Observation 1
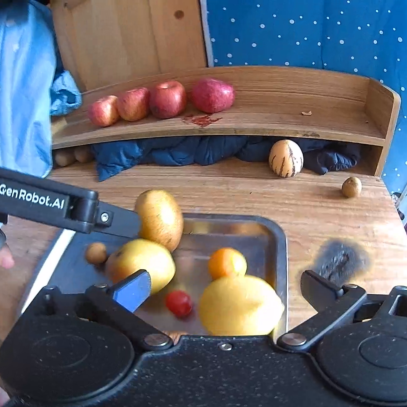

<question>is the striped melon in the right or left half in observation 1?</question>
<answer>Right.</answer>
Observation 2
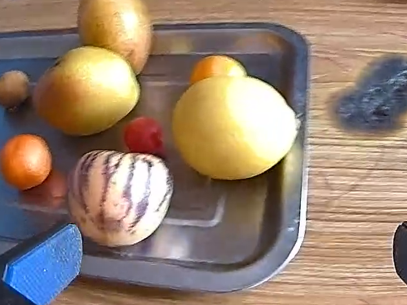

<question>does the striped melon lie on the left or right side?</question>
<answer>Left.</answer>
